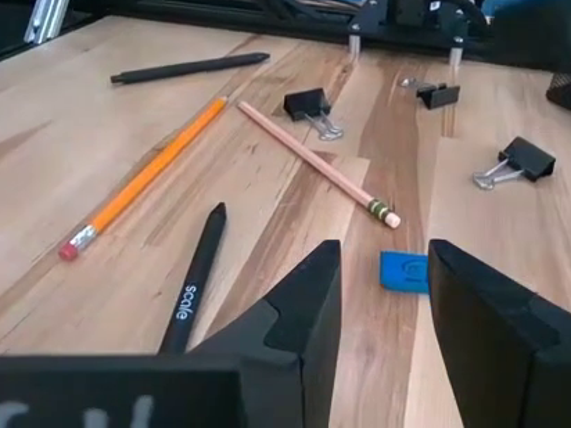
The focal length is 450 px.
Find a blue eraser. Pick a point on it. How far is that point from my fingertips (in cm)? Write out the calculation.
Where the fingertips would meet: at (392, 255), depth ≈ 10.9 cm
Blue eraser: at (403, 270), depth ≈ 21.8 cm
Forward = object depth - fingertip depth = 21.8 - 10.9 = 10.9 cm
Right of the fingertips ≈ 1.6 cm
Down from the fingertips ≈ 2.6 cm
Total distance = sqrt(forward^2 + right^2 + down^2) = sqrt(10.9^2 + 1.6^2 + 2.6^2) = 11.3 cm
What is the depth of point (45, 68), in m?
0.403
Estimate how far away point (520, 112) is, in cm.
38.0
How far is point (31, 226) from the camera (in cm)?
23.7
